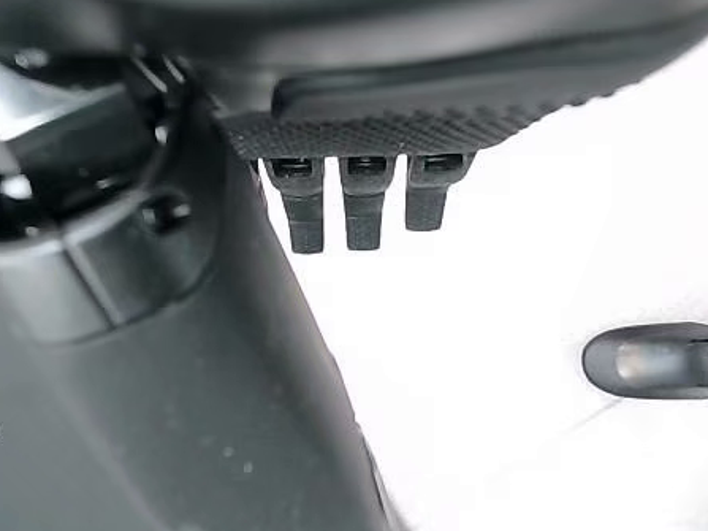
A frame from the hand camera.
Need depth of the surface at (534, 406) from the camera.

19.6 inches

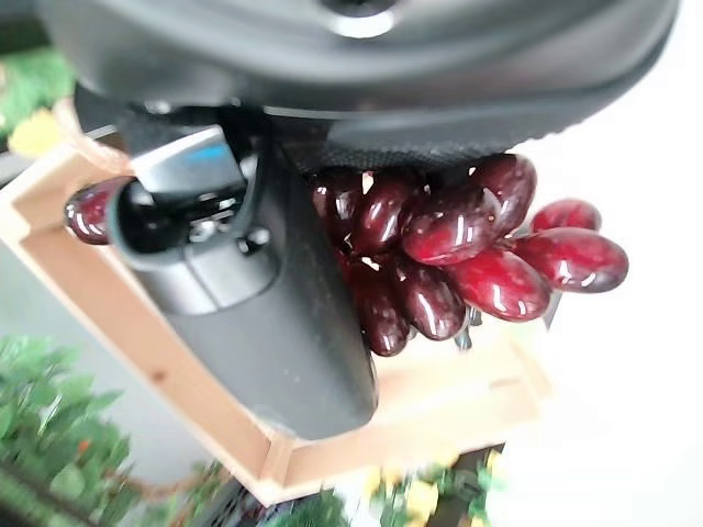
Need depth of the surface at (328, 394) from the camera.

3.3 inches

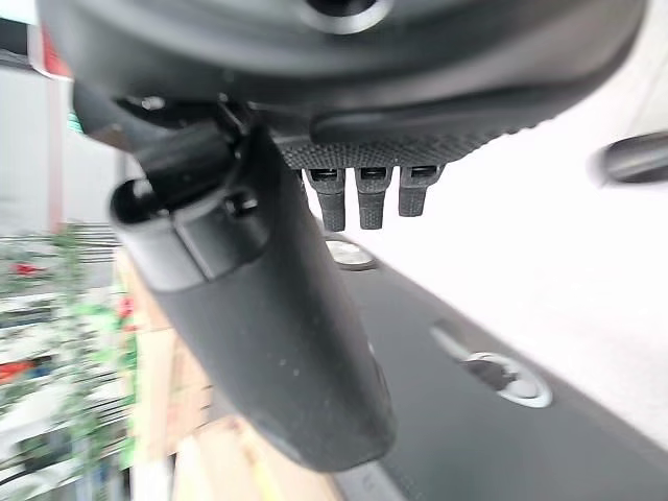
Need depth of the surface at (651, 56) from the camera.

17.0 inches

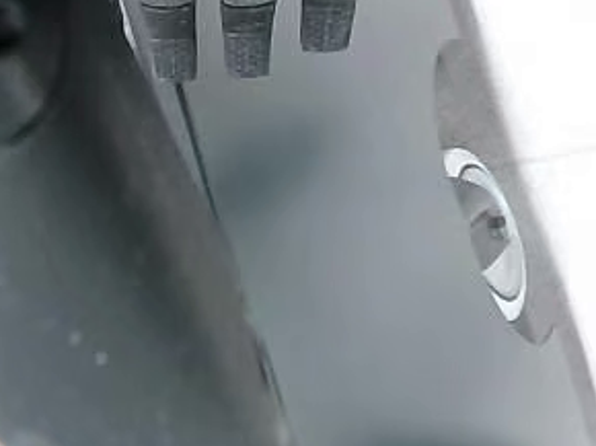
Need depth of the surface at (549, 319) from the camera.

23.2 inches

